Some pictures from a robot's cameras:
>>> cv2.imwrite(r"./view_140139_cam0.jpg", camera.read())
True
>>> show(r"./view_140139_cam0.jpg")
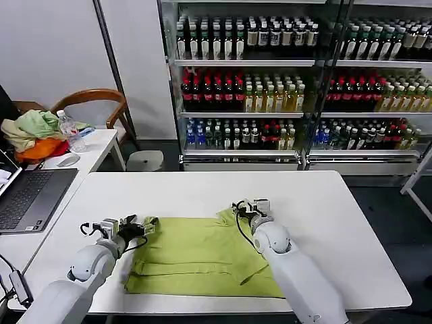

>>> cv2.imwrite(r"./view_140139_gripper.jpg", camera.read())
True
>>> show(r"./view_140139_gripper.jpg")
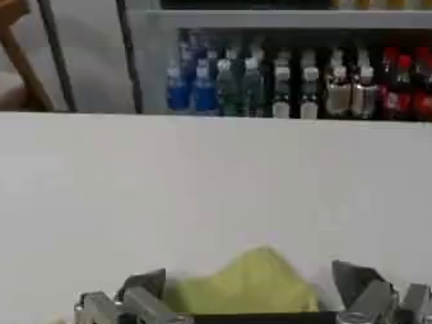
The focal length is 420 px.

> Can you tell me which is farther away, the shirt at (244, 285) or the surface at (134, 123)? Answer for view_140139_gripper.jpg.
the surface at (134, 123)
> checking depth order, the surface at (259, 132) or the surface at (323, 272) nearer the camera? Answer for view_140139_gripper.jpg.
the surface at (323, 272)
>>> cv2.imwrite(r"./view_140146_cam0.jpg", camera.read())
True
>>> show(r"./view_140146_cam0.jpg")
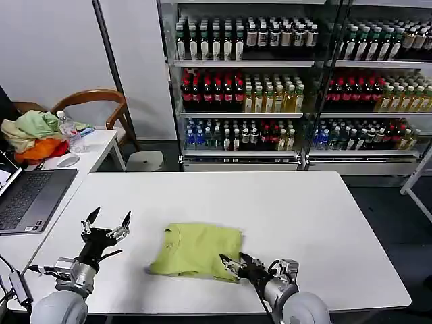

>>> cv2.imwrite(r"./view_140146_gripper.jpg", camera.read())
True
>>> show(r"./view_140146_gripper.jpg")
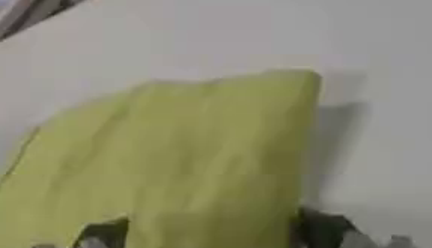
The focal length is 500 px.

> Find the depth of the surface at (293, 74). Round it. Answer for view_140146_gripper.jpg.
29 centimetres
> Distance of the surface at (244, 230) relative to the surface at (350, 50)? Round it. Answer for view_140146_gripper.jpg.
14 centimetres
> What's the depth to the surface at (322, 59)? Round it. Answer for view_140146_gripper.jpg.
32 centimetres
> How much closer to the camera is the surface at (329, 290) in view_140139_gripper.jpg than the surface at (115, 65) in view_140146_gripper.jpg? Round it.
28 centimetres
